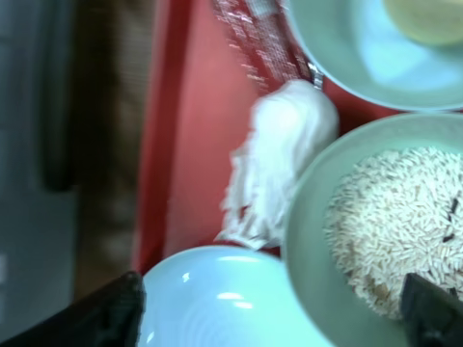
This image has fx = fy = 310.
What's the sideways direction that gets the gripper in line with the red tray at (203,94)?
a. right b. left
b.

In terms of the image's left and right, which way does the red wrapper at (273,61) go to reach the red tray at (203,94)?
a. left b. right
a.

